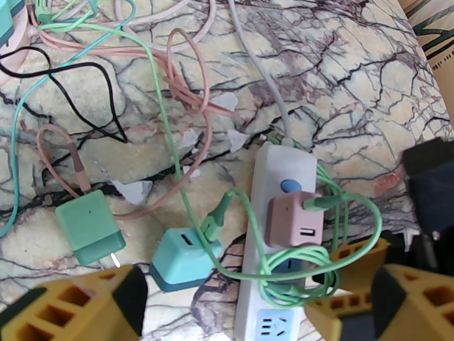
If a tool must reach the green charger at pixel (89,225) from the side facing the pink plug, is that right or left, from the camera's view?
right

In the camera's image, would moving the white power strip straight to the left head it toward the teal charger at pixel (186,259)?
yes

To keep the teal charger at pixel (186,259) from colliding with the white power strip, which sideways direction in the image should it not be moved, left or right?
right

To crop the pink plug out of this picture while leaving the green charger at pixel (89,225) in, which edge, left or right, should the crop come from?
right

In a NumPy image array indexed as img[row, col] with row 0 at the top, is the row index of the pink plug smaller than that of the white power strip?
yes

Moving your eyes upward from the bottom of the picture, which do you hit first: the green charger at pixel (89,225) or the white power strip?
the white power strip

